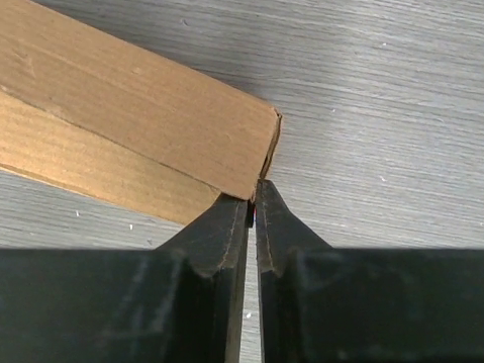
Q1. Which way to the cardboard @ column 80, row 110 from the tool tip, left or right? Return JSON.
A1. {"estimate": "left"}

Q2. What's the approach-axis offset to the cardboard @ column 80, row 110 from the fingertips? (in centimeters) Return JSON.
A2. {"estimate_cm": 1.0}

